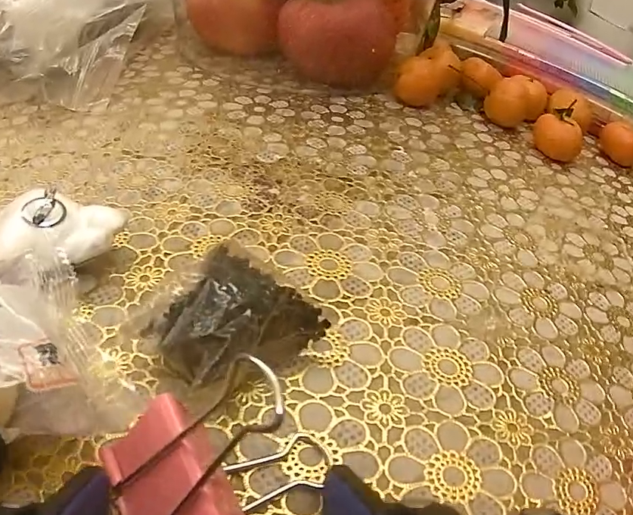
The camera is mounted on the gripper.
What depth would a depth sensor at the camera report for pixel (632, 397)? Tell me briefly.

Estimated at 8.2 in.

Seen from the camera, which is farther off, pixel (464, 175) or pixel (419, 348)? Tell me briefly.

It would be pixel (464, 175).

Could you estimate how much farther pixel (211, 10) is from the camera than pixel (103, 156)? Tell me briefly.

Looks like 3.5 in.

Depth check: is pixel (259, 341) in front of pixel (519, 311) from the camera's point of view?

yep

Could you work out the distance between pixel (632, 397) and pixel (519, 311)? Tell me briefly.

It comes to 2.5 in.

